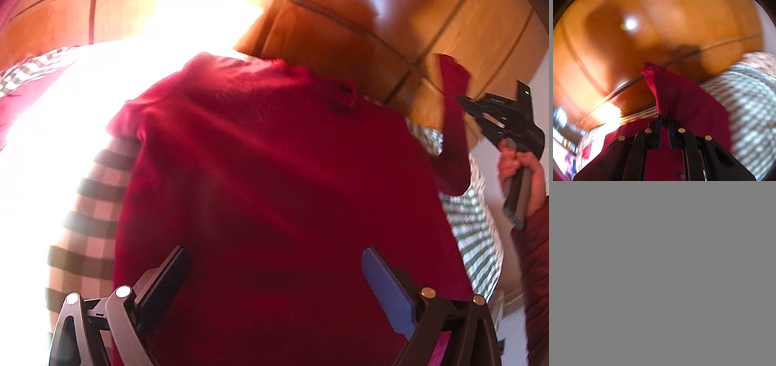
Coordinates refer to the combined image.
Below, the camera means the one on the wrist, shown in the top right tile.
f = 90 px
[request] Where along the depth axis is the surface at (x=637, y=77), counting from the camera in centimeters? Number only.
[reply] 36.1
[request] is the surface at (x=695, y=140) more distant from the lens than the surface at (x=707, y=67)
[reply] No
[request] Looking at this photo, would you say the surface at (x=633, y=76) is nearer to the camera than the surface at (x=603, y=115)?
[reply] Yes
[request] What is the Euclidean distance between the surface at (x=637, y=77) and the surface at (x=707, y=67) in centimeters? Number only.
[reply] 33.4
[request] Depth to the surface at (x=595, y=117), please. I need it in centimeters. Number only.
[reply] 47.0
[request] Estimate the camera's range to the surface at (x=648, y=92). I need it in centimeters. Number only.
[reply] 42.0
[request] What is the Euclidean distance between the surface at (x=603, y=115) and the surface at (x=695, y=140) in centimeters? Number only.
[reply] 62.3
